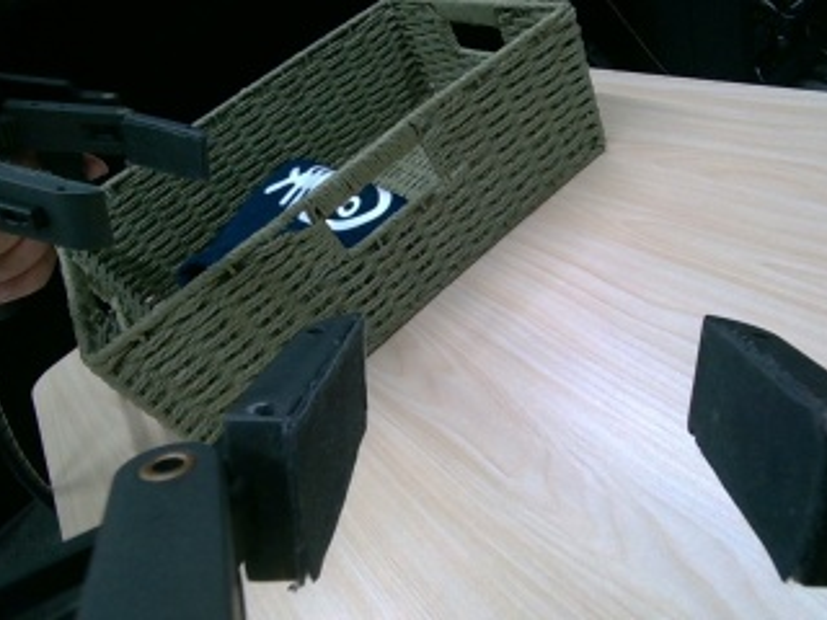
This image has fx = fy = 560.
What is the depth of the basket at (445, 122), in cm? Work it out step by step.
Real size ≈ 37.7 cm
Edge pixels: (92, 368), (578, 34)
Apparent size = sqrt((578 - 92)^2 + (368 - 34)^2) = 590 px
Depth = focal length * real size / apparent size = 560 * 37.7 / 590 = 35.8 cm
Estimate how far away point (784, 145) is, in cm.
39.5
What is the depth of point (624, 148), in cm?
45.9
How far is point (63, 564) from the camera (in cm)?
6.1
